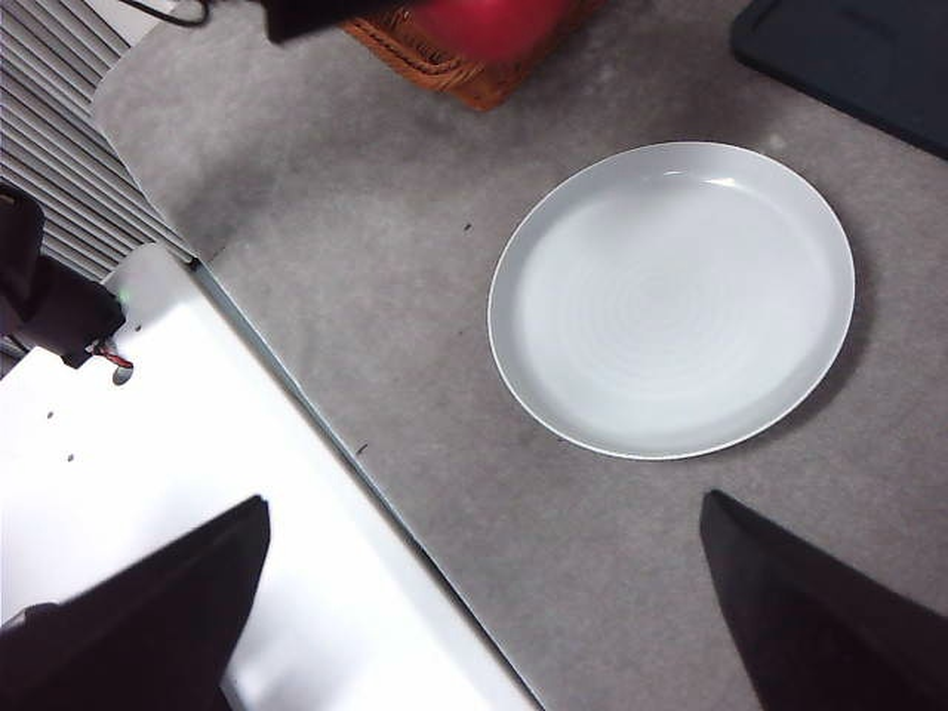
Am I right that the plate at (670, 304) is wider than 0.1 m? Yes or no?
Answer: yes
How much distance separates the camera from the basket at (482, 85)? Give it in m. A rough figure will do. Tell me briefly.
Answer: Somewhere near 0.44 m.
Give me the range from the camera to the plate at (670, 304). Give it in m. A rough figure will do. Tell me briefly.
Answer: Close to 0.36 m.
